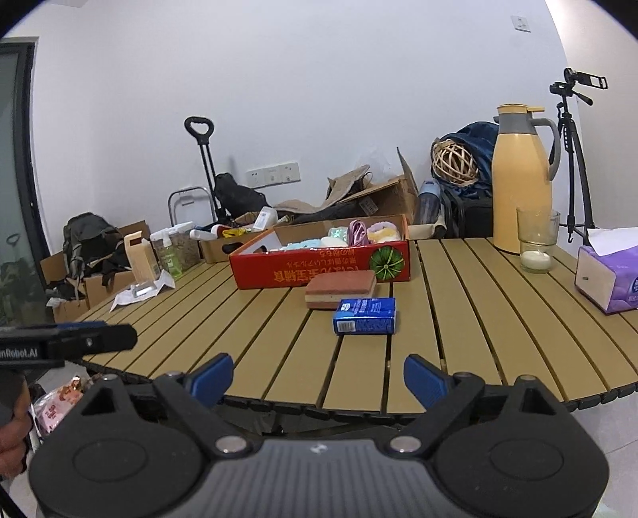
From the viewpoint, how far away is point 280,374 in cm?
31.1

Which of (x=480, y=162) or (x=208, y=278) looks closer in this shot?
(x=208, y=278)

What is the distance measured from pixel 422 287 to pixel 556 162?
0.376 meters

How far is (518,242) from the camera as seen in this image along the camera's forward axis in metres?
0.492

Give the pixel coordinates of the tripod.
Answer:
(574,159)

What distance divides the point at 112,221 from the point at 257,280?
1.637m

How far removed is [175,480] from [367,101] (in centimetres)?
131.1

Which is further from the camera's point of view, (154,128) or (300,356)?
(154,128)

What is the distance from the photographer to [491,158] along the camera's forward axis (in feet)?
2.746

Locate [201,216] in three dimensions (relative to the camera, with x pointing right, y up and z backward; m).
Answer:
(-0.615, 0.370, -1.420)

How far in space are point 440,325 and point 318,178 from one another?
104.4 centimetres

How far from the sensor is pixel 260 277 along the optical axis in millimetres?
538

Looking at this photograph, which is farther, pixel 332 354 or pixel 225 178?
pixel 225 178

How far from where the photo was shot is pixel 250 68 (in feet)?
3.501

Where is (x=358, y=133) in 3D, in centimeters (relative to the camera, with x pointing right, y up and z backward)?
(16.0, 64.4, -111.5)

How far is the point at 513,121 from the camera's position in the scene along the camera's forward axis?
42.2 centimetres

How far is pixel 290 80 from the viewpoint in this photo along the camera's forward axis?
42.05 inches

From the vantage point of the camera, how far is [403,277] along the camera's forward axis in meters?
0.475
